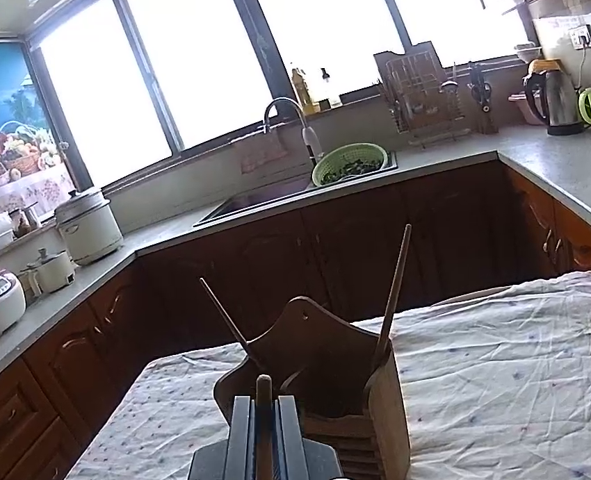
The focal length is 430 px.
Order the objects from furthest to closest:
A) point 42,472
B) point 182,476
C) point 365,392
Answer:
point 42,472, point 182,476, point 365,392

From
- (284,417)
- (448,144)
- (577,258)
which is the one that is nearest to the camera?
(284,417)

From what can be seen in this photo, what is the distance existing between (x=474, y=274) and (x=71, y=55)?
2488mm

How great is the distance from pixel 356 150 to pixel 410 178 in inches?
15.63

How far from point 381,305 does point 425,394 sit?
1.119m

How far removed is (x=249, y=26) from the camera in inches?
79.27

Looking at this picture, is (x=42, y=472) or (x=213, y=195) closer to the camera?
(x=42, y=472)

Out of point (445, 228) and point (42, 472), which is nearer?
point (42, 472)

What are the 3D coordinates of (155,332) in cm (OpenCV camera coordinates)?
(-58.2, 37.8, 168.7)

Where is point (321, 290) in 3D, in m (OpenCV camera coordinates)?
(0.097, 0.185, 1.585)

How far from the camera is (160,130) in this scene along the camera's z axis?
2294 mm

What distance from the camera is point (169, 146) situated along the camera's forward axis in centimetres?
230.4

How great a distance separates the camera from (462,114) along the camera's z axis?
1623mm

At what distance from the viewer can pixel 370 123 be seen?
1.860 meters

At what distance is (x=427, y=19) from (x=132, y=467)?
7.013ft

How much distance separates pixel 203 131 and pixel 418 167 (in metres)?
1.329

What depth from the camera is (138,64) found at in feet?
7.125

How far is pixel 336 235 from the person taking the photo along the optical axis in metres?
1.500

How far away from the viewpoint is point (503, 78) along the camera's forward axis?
1627mm

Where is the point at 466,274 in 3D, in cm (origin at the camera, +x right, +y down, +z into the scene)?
(61.1, 10.9, 143.8)

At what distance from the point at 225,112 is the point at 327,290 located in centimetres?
118.1

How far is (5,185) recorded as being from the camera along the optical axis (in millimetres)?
1849
